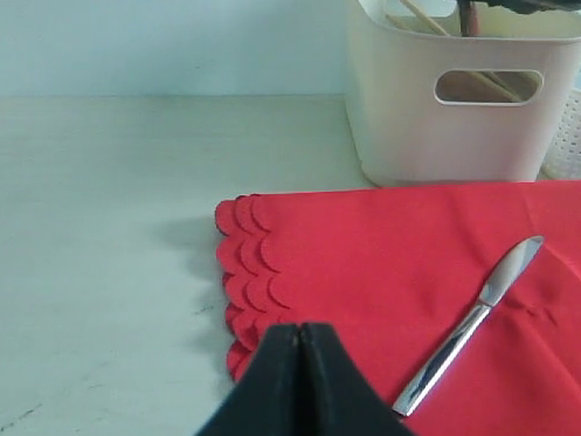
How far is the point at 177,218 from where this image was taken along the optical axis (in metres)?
0.448

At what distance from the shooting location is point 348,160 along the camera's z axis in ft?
1.752

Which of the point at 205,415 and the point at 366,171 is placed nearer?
the point at 205,415

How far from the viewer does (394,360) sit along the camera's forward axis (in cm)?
33.0

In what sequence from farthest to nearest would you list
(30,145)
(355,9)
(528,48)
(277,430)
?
(30,145) > (355,9) > (528,48) > (277,430)

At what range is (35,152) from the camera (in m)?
0.523

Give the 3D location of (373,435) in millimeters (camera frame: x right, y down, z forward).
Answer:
(11, 29, 76)

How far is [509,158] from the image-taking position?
0.454m

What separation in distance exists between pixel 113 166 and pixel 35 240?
11.2 centimetres

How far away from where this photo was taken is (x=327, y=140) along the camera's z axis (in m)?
0.565

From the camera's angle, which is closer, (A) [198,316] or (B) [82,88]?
(A) [198,316]

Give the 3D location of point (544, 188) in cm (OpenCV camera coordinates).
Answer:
(20.4, -2.4, 46.4)

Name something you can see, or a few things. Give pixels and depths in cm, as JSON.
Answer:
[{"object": "knife", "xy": [469, 330], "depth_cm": 35.0}]

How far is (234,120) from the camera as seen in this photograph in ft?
1.951

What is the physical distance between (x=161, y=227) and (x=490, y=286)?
0.240 meters

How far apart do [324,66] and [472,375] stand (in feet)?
1.346

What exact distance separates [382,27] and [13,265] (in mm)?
307

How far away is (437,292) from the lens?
1.242 ft
